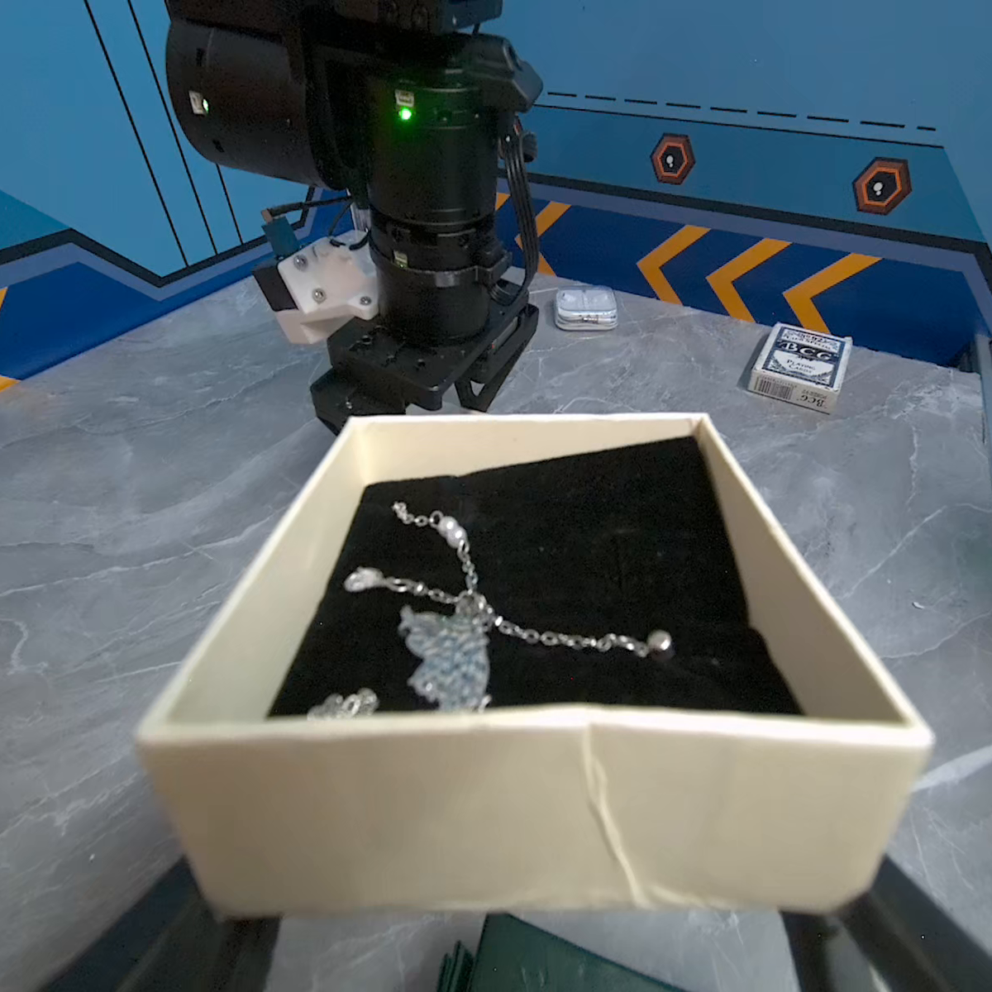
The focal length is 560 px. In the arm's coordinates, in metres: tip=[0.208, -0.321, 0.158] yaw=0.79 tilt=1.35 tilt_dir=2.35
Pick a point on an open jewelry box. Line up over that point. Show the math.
Open jewelry box: pixel (532, 799)
Where the gripper would land: (527, 974)
Error right in the image ≈ -0.001 m
Error up in the image ≈ -0.016 m (as if seen from straight overhead; perspective puts the point's pixel above the landing spot)
Image right, in the arm's axes = (cos(yaw), sin(yaw)) = (cos(0.79), sin(0.79)) = (0.704, 0.710)
Image up, in the arm's axes = (-sin(yaw), cos(yaw)) = (-0.710, 0.704)
Move = error right × image right + error up × image up = -0.001 × (0.704, 0.710) + (-0.016) × (-0.710, 0.704) = (0.011, -0.012) m
New position = tip + move = (0.208, -0.321) + (0.011, -0.012) = (0.219, -0.333) m
Length of the move = √(0.011² + (-0.012)²) = 0.016 m
Lined up already (within 0.02 m)? 0.016 < 0.02, so yes
